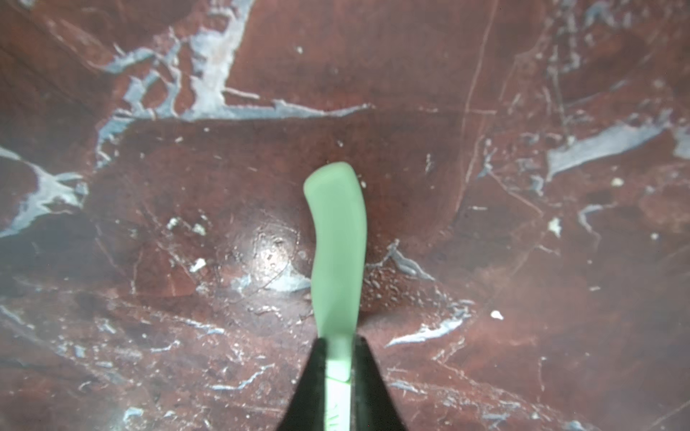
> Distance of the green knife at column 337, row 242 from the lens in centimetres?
8.8 cm
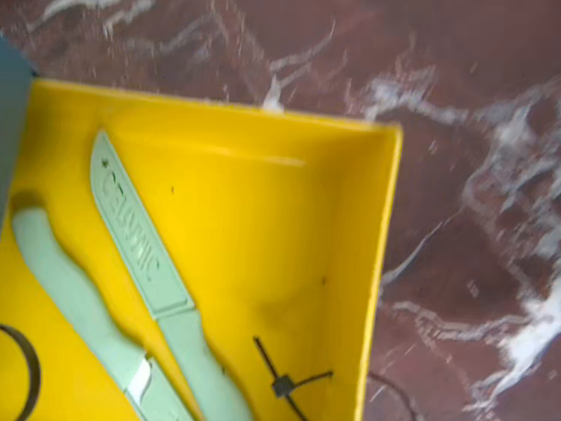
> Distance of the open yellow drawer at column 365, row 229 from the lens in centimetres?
18.7 cm
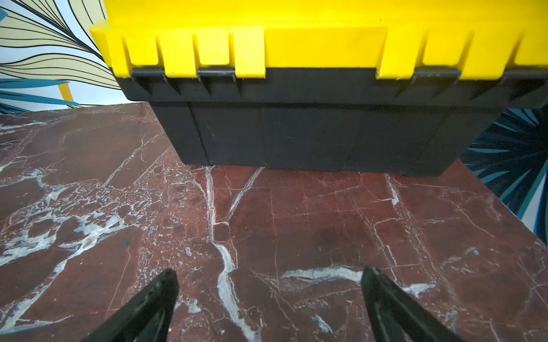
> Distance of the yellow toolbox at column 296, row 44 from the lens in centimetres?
13.4 cm
